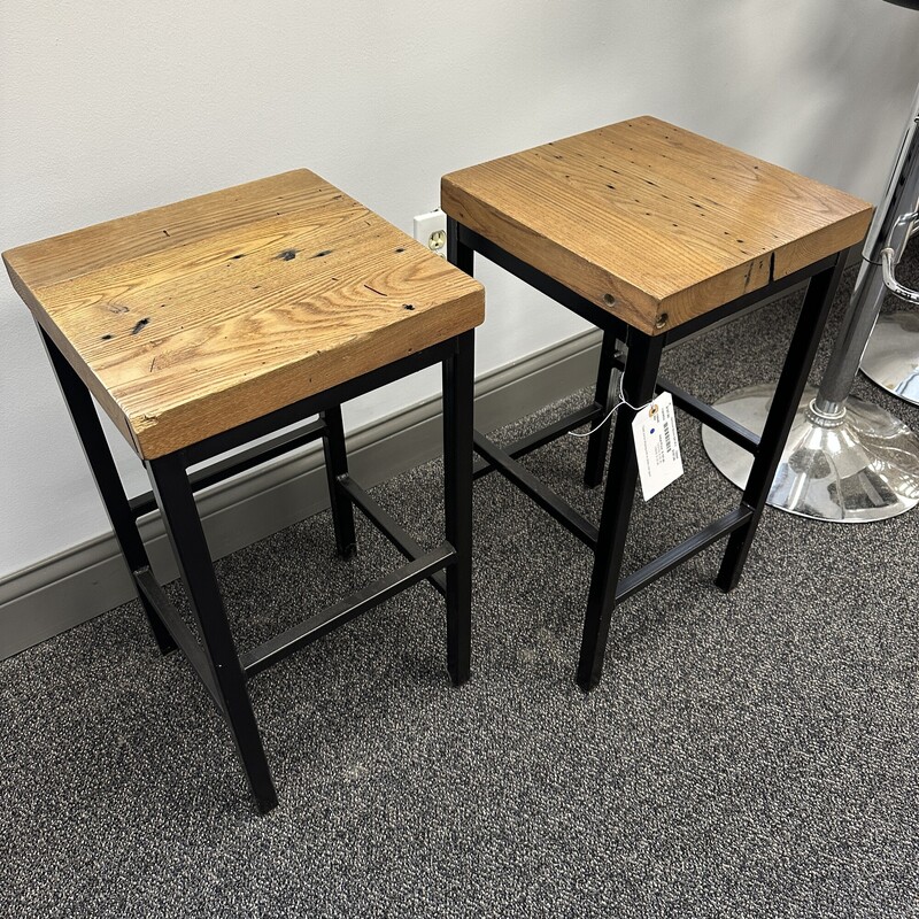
the black metal stool leg near column 209, row 619 grip opening: 0.03m
the metal footrest bar near column 345, row 609 grip opening: 0.02m
the white price tag long side: 0.12m
the metal footrest bar near column 345, row 609 overall length: 0.27m
depth reading for the black metal stool leg near column 209, row 619: 1.32m
